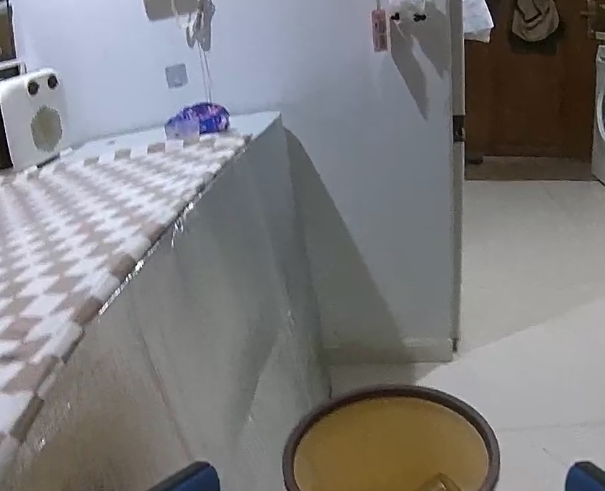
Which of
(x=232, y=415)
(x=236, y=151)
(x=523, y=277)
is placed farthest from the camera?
(x=523, y=277)

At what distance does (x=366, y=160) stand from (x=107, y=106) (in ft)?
2.319

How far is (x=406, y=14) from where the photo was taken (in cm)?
109.6

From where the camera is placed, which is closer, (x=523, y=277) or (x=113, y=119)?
(x=113, y=119)

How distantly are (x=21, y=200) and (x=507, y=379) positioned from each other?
4.167 feet

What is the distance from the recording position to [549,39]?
287.4cm

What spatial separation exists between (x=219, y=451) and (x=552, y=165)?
305.2 cm

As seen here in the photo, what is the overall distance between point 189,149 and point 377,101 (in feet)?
1.606

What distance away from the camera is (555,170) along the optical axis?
3.043 metres

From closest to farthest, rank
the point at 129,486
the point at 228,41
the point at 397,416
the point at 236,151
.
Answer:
the point at 129,486
the point at 397,416
the point at 236,151
the point at 228,41

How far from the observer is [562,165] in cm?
308.9

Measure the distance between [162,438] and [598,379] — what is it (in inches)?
49.08

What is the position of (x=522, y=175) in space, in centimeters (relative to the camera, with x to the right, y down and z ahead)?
(128.1, -44.8, 298.0)

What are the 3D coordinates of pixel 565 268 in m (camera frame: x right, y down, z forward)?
(1.008, 0.066, 1.898)

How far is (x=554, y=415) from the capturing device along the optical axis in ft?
3.948

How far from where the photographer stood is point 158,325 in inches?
21.99

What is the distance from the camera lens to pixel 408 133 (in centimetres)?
125.7

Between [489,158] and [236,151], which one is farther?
[489,158]

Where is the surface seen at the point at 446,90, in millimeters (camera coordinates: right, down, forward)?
(324, -373, 1195)

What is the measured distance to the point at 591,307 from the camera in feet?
5.364

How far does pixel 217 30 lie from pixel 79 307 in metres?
0.972

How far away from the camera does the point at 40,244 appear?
64.3cm

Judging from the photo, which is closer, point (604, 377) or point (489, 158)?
point (604, 377)
